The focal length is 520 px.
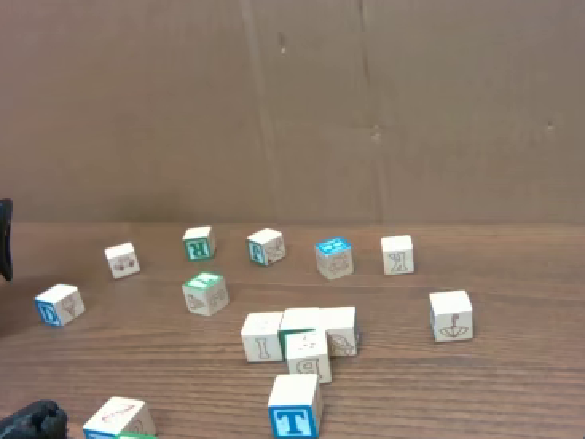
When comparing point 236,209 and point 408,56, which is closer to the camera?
point 408,56

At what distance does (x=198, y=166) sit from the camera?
73.3cm

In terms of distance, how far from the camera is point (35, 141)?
33.20 inches

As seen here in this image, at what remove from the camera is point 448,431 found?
1.050 feet

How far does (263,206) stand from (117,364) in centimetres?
31.7

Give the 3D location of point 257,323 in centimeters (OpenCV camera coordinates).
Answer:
(-2.8, 8.5, 42.6)

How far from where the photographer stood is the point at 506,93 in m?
0.540

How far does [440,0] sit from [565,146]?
20.3 centimetres

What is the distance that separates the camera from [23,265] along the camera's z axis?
2.305ft

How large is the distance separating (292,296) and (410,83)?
0.270 metres

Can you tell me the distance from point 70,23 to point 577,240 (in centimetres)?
69.4

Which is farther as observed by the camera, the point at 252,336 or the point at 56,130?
the point at 56,130

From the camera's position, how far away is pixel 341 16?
1.897 ft

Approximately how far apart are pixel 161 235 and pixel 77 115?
0.227 m

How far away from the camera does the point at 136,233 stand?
749 millimetres

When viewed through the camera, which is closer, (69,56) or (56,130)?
(69,56)

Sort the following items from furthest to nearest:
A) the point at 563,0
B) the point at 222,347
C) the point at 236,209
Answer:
the point at 236,209
the point at 563,0
the point at 222,347

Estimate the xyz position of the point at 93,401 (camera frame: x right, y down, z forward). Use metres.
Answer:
(-0.154, 0.142, 0.412)

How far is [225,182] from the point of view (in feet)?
2.376

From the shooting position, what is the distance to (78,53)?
0.744m

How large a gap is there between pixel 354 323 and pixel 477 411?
118mm

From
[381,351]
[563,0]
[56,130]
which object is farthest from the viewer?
[56,130]

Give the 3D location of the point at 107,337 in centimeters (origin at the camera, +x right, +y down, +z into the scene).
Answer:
(-17.2, 11.2, 49.9)
